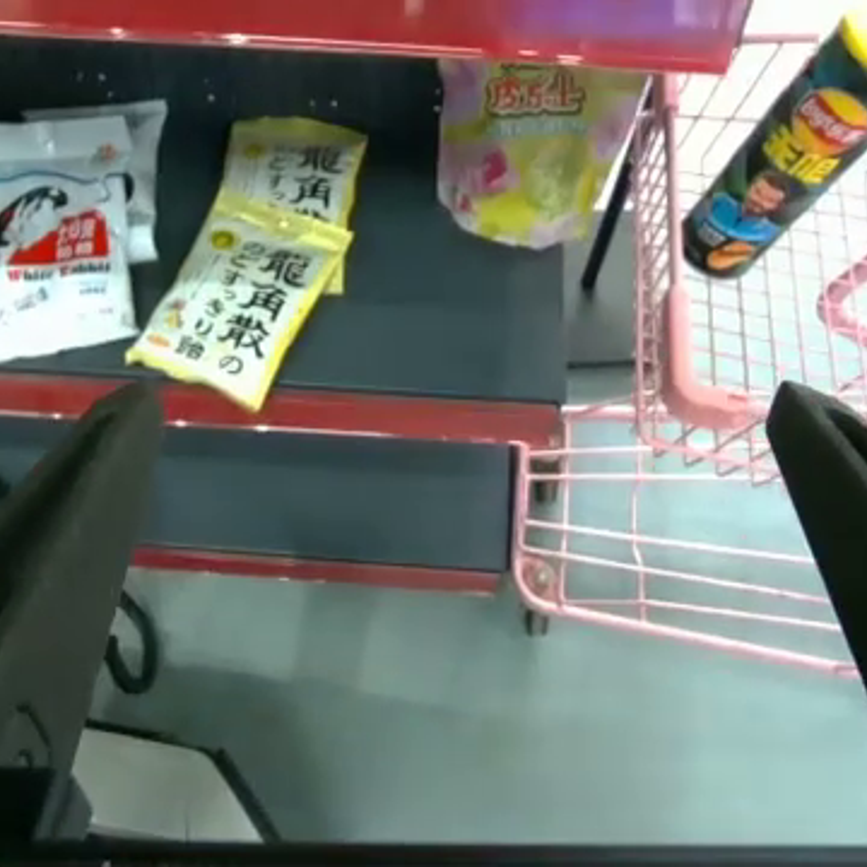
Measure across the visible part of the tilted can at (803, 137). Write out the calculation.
True size ~ 6.2 cm
Edges: (773, 106), (840, 175)
Size in the image = sqrt((840 - 773)**2 + (175 - 106)**2) = 96 px
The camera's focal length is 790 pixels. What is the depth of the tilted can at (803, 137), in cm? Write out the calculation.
Distance = focal length * true size / size in the image = 790 * 6.2 / 96 = 51.0 cm
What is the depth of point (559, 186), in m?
0.684
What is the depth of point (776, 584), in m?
1.106
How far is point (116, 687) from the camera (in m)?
1.085
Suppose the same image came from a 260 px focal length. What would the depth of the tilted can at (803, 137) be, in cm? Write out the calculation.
Distance = focal length * true size / size in the image = 260 * 6.2 / 96 = 16.8 cm
